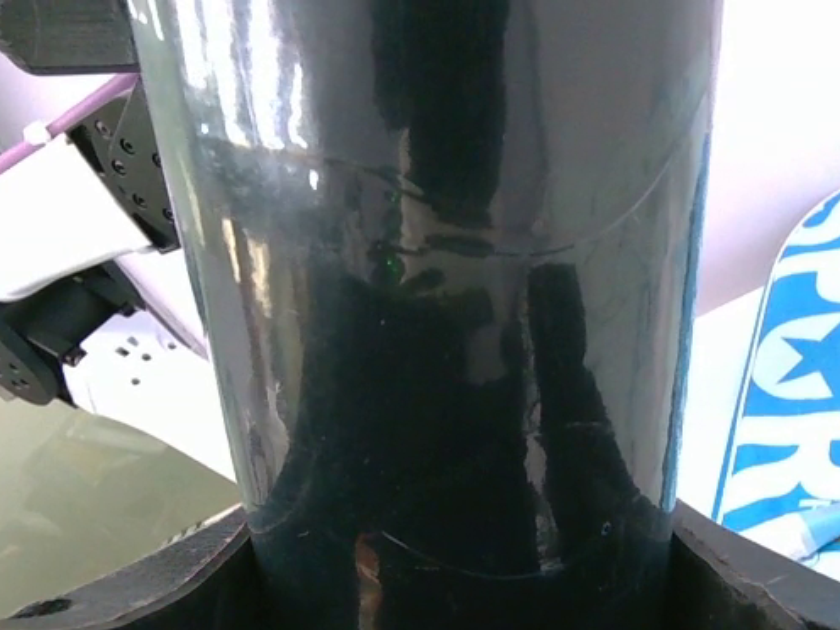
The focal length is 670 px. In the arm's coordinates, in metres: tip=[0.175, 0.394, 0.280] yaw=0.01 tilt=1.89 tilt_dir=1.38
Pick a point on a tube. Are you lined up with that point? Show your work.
Tube: pixel (437, 198)
Going straight down, the gripper lands at: (467, 485)
Gap right in the picture ~ 0.037 m (as if seen from straight overhead; perspective puts the point's pixel left of the landing spot)
Gap up in the picture ~ -0.059 m (as if seen from straight overhead; perspective puts the point's pixel above the landing spot)
Picture right, in the arm's axes = (cos(yaw), sin(yaw)) = (cos(0.01), sin(0.01)) = (1.000, 0.010)
Picture up, in the arm's axes = (-sin(yaw), cos(yaw)) = (-0.010, 1.000)
Move = gap right * picture right + gap up * picture up = 0.037 * (1.000, 0.010) + (-0.059) * (-0.010, 1.000) = (0.038, -0.059) m
New position = tip + move = (0.175, 0.394) + (0.038, -0.059) = (0.213, 0.335) m
Length of the move = sqrt(0.038**2 + (-0.059)**2) = 0.070 m
Lined up (within 0.02 m)? 0.070 >= 0.02, so no
